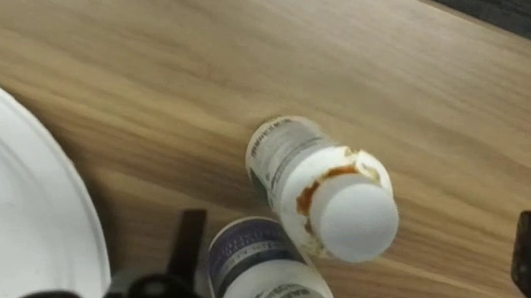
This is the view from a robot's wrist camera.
Width-wise, the bottle near (x=320, y=181) comes in at 3.9 cm.
